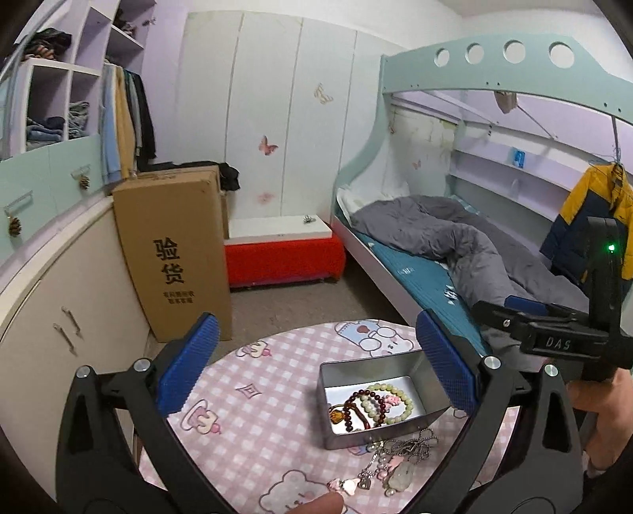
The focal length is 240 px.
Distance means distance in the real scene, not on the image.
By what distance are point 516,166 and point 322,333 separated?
1.843m

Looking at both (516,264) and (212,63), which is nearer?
(516,264)

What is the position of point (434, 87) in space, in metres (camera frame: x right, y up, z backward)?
(0.625, 0.844, -1.009)

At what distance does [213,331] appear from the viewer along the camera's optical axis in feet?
0.330

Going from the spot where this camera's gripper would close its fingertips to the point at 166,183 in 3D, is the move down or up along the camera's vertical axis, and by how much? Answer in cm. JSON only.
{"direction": "up", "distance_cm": 25.4}

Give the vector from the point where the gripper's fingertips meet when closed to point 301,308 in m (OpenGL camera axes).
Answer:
(-0.104, -0.356, -1.329)

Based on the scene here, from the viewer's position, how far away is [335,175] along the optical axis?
171.4cm

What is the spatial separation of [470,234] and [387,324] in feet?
2.846

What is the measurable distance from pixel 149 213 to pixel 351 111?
4.647ft

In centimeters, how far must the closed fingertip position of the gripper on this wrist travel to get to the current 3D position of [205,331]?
6.2

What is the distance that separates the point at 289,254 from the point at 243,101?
1.011 meters

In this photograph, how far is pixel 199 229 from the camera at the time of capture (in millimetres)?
875

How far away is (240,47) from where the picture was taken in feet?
3.599

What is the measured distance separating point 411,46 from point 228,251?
2.050 meters

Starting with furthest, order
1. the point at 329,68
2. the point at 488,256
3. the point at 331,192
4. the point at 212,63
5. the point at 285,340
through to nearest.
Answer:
the point at 331,192
the point at 329,68
the point at 212,63
the point at 488,256
the point at 285,340

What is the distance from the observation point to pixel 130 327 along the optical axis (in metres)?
0.797

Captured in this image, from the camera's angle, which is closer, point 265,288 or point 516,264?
point 516,264

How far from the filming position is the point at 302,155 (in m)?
1.575

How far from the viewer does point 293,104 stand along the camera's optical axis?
4.575ft

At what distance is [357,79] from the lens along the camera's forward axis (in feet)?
4.655

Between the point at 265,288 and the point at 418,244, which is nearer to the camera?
the point at 418,244

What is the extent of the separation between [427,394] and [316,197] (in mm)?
1595

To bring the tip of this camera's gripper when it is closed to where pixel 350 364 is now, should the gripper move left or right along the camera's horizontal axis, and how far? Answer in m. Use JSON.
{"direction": "right", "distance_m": 0.039}

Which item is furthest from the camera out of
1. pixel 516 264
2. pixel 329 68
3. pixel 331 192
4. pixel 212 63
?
pixel 331 192

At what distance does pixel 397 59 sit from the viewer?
122.2 cm

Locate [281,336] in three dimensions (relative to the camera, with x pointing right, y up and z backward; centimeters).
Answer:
(-6.0, -14.8, -36.9)

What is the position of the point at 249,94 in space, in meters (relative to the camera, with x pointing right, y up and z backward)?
(-0.429, 0.934, -1.274)
